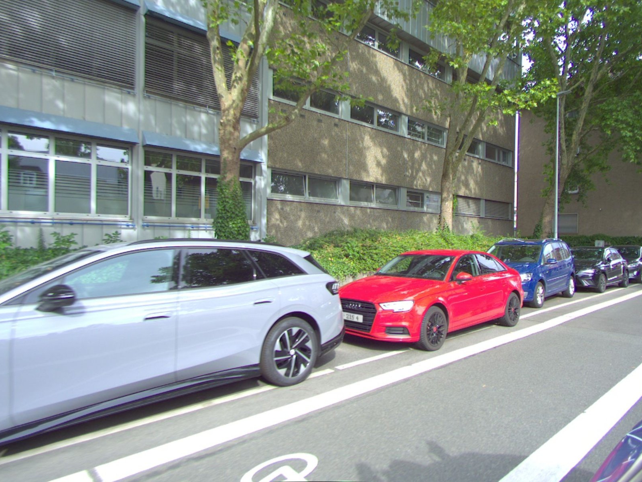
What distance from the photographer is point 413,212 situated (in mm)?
21497

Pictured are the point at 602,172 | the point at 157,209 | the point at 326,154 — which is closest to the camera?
the point at 157,209

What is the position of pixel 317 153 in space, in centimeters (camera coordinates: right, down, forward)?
(-17, -360, 1703)

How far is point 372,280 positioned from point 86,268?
420cm

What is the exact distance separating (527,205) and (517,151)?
6066 mm

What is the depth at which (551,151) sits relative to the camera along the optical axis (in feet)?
87.1

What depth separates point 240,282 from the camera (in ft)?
13.2

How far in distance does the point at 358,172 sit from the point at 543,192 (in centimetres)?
1720

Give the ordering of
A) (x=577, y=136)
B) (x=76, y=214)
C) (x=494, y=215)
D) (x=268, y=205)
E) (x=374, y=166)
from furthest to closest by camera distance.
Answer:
(x=494, y=215) → (x=577, y=136) → (x=374, y=166) → (x=268, y=205) → (x=76, y=214)

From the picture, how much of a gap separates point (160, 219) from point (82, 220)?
2100mm

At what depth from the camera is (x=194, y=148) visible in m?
12.4

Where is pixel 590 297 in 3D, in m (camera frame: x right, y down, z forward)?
(7.49, 1.51, 11.12)

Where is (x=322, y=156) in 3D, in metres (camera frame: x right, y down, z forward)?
(0.03, -3.53, 17.17)

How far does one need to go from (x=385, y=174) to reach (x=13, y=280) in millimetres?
18083

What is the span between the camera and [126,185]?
462 inches

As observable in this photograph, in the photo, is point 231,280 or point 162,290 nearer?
point 162,290

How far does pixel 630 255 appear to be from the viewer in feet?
53.3

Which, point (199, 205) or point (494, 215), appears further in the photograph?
point (494, 215)

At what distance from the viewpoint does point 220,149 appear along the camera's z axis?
999cm

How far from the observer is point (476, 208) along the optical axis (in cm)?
2607

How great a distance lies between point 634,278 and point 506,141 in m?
14.5

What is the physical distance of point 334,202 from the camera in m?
17.9

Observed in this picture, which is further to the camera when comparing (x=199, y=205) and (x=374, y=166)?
(x=374, y=166)
